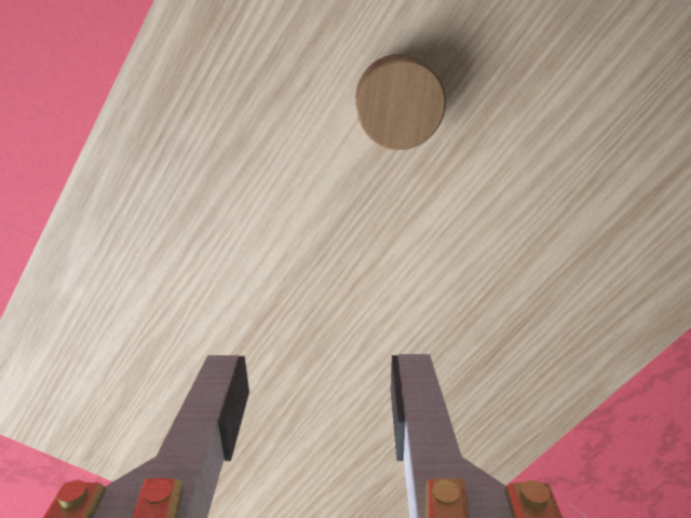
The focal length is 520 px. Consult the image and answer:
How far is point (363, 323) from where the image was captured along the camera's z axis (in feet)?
0.960

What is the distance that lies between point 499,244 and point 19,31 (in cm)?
24.3

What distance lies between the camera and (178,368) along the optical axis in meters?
0.305

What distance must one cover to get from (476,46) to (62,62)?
183 millimetres

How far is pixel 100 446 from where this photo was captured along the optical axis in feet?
1.087

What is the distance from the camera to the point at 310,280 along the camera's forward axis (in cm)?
28.0

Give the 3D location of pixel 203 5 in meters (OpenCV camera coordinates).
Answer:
(-0.060, -0.107, 0.221)

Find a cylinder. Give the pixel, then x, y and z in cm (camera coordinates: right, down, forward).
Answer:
[400,101], at (2.3, -6.5, 21.6)

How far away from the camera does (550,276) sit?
0.922 ft

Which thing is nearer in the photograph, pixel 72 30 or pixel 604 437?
pixel 72 30

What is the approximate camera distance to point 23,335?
11.54 inches

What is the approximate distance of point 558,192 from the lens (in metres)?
0.260

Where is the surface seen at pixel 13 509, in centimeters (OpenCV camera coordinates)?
(-22.7, 17.1, 35.7)

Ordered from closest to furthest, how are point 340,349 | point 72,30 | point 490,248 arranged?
point 72,30 → point 490,248 → point 340,349

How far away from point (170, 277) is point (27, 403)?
130mm

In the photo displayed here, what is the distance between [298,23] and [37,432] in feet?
0.948

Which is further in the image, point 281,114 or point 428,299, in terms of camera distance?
point 428,299

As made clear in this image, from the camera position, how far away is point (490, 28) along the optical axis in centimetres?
22.6
